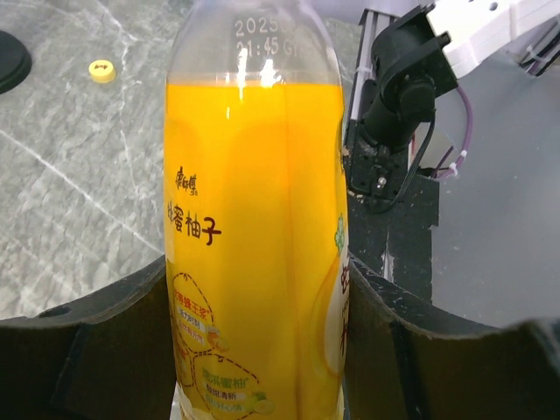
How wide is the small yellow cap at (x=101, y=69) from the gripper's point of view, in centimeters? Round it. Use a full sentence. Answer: Measured across, the small yellow cap at (x=101, y=69) comes to 3 cm.
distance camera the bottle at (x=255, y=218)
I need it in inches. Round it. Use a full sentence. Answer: Looking through the camera, the bottle at (x=255, y=218) is about 3 in away.
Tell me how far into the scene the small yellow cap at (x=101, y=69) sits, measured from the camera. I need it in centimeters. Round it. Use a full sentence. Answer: The small yellow cap at (x=101, y=69) sits 43 cm from the camera.
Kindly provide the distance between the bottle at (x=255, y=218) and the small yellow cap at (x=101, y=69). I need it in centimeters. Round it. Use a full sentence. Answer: Measured point to point, the bottle at (x=255, y=218) and the small yellow cap at (x=101, y=69) are 46 cm apart.
